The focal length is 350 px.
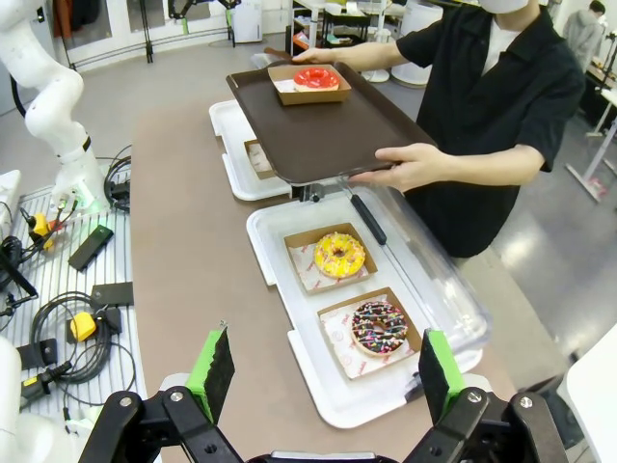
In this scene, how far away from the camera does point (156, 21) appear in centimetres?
337.2

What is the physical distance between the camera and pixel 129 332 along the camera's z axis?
0.695 metres

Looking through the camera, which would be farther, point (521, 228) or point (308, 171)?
point (521, 228)

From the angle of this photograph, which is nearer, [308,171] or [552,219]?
[308,171]

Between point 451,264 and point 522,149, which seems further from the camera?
point 451,264

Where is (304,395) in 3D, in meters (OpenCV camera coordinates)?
(-0.008, 0.245, 0.505)

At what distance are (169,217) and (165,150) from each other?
0.265 meters

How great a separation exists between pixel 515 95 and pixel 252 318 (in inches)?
25.15

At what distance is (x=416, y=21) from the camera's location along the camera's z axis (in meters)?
2.692

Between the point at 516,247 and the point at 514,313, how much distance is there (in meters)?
0.503

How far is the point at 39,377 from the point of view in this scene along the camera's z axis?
55.1cm

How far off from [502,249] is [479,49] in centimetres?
168.4

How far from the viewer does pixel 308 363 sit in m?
0.520

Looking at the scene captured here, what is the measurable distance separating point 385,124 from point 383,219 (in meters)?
0.204

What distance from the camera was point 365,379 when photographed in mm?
515

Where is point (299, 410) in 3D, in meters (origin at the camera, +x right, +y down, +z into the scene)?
(-0.015, 0.263, 0.489)

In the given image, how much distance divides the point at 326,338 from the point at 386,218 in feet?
0.992

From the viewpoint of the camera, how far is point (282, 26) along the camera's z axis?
387.1 cm

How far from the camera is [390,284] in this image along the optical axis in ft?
2.044

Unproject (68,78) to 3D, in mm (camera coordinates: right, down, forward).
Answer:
(-618, -410, 678)

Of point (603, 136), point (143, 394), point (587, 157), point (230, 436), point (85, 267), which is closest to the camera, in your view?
point (230, 436)

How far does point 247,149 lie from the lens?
86.7 centimetres

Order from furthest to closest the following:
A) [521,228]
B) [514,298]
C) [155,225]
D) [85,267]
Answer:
[521,228] → [514,298] → [85,267] → [155,225]
